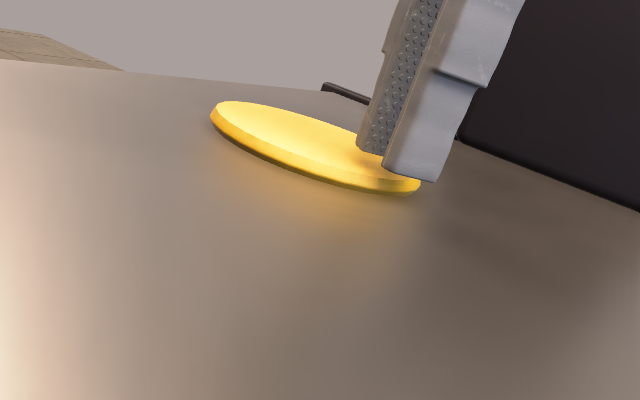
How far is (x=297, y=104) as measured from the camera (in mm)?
420

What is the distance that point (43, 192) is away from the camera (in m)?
0.130

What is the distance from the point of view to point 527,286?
7.28 inches

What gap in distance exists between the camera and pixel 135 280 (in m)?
0.107

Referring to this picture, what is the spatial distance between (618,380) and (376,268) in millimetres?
70

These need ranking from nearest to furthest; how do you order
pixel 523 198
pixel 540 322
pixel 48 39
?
1. pixel 540 322
2. pixel 523 198
3. pixel 48 39

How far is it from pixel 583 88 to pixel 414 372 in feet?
1.516

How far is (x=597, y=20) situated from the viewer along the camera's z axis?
1.555ft

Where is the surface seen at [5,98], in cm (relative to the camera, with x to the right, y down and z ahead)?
(-11.5, -3.7, 19.0)

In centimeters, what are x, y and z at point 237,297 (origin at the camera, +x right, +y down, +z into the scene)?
(-1.8, 2.1, 11.4)

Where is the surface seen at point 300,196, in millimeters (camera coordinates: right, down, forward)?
(-7, -1, 196)

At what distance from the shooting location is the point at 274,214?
0.169 m

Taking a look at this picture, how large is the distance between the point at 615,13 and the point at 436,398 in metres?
0.484

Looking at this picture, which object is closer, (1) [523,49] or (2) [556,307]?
(2) [556,307]

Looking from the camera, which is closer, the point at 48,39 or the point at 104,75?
the point at 104,75

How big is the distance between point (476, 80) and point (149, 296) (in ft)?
0.504

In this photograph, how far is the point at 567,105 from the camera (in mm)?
494

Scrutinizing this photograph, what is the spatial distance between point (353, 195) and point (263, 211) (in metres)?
0.063

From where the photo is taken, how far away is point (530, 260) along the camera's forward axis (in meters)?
0.218

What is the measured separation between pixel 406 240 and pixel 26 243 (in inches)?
4.84

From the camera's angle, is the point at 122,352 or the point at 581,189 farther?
the point at 581,189

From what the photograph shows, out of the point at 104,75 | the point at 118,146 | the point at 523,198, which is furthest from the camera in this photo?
the point at 523,198

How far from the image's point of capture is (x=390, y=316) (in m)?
0.129
